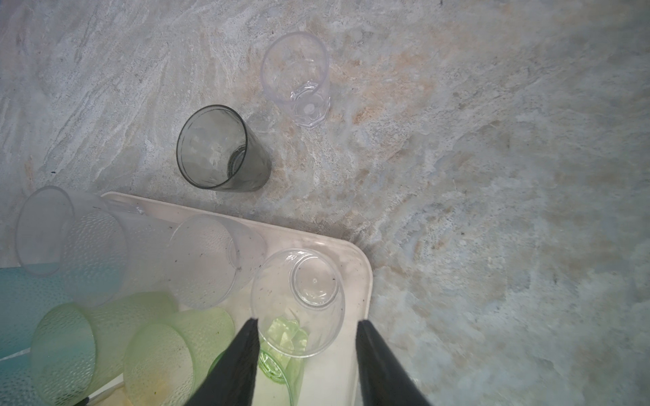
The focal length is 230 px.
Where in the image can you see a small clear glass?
(299, 299)

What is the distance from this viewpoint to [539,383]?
19.6 centimetres

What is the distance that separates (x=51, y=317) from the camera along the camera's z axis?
0.654ft

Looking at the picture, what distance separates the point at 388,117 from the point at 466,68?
8.9 centimetres

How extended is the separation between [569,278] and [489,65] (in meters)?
0.200

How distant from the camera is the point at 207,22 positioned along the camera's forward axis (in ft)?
1.066

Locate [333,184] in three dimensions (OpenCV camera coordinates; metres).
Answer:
(0.029, -0.019, 0.257)

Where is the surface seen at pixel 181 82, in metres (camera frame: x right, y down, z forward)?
(-0.179, -0.160, 0.324)

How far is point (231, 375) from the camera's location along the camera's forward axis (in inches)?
2.58

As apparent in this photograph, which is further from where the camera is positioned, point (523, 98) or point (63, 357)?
point (523, 98)

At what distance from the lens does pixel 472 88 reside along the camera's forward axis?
234 mm

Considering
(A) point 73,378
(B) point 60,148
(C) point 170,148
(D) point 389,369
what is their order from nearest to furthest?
(D) point 389,369 < (A) point 73,378 < (C) point 170,148 < (B) point 60,148

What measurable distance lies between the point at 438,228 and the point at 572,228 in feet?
0.353

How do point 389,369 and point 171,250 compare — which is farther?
point 171,250

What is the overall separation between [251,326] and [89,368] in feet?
0.651

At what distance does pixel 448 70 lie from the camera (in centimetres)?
24.1

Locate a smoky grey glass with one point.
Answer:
(219, 149)

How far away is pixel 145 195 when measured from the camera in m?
0.318

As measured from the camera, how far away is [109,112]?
0.350 m
